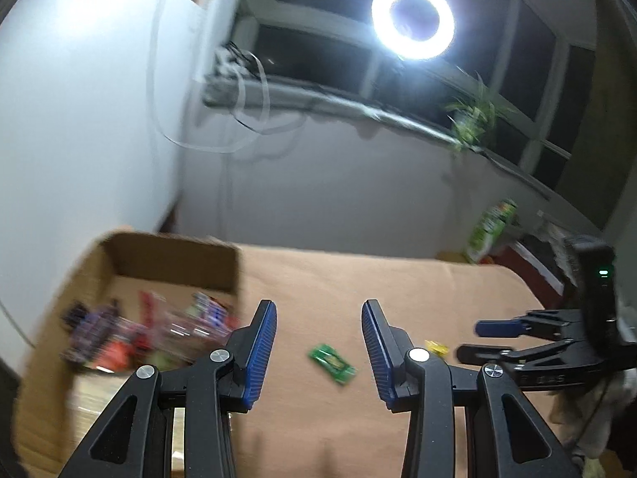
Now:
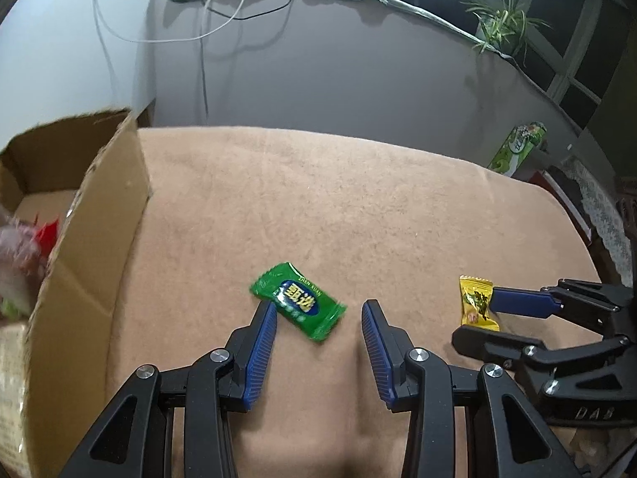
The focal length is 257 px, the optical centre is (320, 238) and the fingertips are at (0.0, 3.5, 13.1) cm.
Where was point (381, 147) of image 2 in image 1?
[374, 262]
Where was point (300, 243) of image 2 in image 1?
[335, 329]
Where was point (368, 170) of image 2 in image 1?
[368, 281]
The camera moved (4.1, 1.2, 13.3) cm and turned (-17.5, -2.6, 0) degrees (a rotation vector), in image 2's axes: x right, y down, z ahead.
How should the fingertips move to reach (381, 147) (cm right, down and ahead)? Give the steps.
In image 1: (374, 262)
Lens distortion: too large to triangulate
Depth by eye: about 25.1 cm
Right of the camera: about 6.4 cm
Down from the camera: about -9.5 cm
Offset = (right, down, depth) - fingertips = (6.4, -9.5, 25.1) - (0.0, 3.5, 13.1) = (6.4, -13.0, 12.0) cm
If I closed now, would that point be between the fingertips? no
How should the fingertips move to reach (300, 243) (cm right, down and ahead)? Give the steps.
In image 1: (335, 329)
Lens distortion: small
Corrected for the turn = (335, 329) rotated by (17.5, 2.6, 0) degrees = (346, 247)
Parallax in x = 346 - 300 = 46 px
Pixels from centre = 346 - 320 = 26 px
Depth = (focal length * move right - pixels from centre * move ahead) / parallax = (257 * 4.1 - 26 * 13.3) / 46 = (1053.7 - 345.8) / 46 = 707.9 / 46 = 15.4 cm
Right of the camera = (x - centre x) * depth / focal length = (300 - 320) * 15.4 / 257 = -1.2 cm
Down from the camera = (y - centre y) * depth / focal length = (243 - 238) * 15.4 / 257 = 0.3 cm
Offset = (right, down, depth) - fingertips = (-1.2, 0.3, 15.4) - (0.0, 3.5, 13.1) = (-1.2, -3.2, 2.3) cm
If I closed now, would that point be between the fingertips? no
